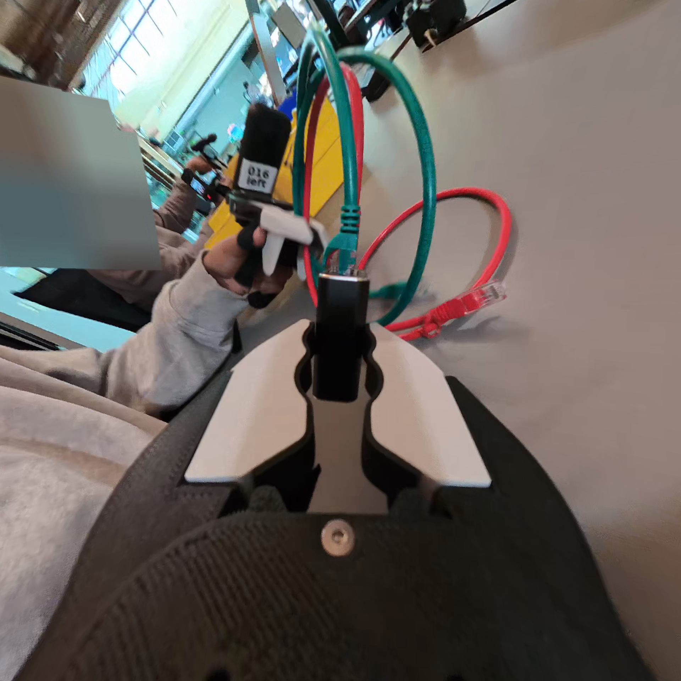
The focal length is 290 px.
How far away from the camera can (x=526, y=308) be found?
0.16 m

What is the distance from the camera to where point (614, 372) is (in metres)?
0.12

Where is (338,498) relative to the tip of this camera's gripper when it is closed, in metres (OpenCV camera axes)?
(-0.001, 0.106, 0.034)

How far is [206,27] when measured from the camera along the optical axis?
4.61 metres

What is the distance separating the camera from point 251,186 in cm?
32.7

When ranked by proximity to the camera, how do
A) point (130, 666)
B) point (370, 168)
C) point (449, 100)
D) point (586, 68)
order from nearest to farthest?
1. point (130, 666)
2. point (586, 68)
3. point (449, 100)
4. point (370, 168)

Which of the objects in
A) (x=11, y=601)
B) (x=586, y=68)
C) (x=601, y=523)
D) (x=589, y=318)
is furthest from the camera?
(x=586, y=68)

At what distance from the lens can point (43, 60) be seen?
3897 millimetres

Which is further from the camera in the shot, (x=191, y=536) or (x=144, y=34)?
(x=144, y=34)

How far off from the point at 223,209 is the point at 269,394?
0.60 meters

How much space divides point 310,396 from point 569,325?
186 mm

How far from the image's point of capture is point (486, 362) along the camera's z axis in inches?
6.28

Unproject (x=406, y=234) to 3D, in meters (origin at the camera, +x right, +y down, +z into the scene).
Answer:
(0.063, -0.101, 0.273)

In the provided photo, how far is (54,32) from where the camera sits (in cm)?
383.1

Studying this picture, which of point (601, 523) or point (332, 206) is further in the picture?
point (332, 206)

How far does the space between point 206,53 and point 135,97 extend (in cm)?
139.6

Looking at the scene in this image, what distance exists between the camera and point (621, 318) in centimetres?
12.7

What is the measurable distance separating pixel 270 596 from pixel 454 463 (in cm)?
4.6

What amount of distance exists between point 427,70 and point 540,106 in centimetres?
33.7

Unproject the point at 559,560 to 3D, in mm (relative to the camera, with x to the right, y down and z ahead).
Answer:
(39, 40, 52)

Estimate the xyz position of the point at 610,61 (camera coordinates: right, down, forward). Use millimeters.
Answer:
(197, -203, 208)

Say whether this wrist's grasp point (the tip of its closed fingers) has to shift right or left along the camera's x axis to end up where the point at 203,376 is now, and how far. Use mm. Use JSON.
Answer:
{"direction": "left", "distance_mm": 185}

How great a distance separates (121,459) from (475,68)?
586 mm

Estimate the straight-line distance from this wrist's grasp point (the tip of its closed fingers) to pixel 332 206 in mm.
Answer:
362

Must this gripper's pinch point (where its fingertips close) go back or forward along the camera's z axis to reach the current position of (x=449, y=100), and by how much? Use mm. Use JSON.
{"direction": "forward", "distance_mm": 211}

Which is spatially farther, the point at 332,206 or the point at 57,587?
the point at 332,206

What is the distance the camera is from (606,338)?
0.418 feet
